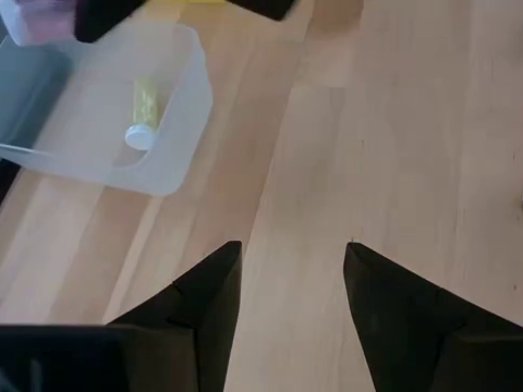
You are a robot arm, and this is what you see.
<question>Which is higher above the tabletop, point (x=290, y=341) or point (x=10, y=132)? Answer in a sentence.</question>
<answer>The one that's higher is point (x=10, y=132).</answer>
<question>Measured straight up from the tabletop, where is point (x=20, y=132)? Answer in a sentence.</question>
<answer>Measured up from the tabletop, point (x=20, y=132) is at 1.9 cm.</answer>
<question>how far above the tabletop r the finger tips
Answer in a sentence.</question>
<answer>The tool tip's height over the tabletop is 14.5 cm.</answer>
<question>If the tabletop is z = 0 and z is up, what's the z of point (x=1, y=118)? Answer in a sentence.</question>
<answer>Measured up from the tabletop, point (x=1, y=118) is at 4.0 cm.</answer>
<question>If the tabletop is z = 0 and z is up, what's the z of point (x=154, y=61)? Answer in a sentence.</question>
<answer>Point (x=154, y=61) is 3.0 cm above the tabletop.</answer>
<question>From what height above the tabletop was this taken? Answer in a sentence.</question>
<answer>The lens's height over the tabletop is 25.3 cm.</answer>
